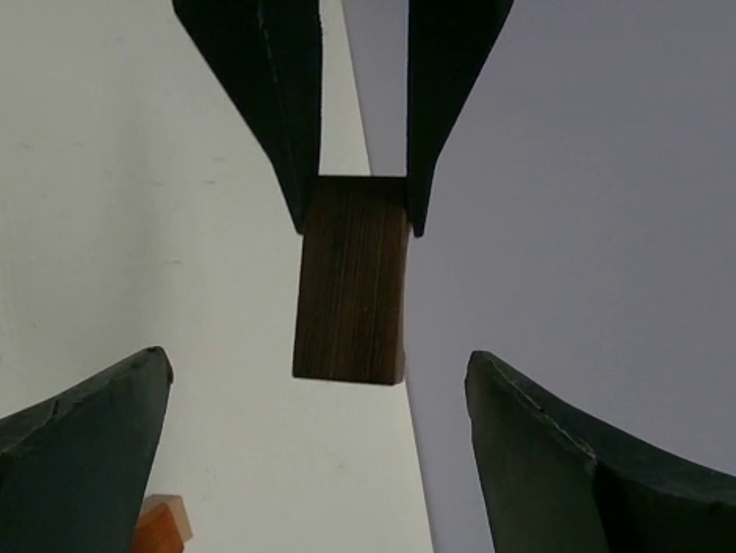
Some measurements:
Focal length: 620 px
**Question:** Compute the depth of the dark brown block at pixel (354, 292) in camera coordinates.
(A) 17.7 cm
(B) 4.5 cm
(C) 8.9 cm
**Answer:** (A) 17.7 cm

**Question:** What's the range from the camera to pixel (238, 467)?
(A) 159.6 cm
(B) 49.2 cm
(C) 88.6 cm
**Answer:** (B) 49.2 cm

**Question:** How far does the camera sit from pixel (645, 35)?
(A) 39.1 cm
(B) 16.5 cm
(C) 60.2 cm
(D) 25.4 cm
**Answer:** (C) 60.2 cm

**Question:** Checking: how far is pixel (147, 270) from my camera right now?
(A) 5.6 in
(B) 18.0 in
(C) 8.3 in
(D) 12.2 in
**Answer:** (B) 18.0 in

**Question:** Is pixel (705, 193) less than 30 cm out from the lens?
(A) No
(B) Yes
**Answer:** (A) No

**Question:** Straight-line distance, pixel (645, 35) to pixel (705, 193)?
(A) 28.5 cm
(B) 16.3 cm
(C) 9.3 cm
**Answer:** (B) 16.3 cm

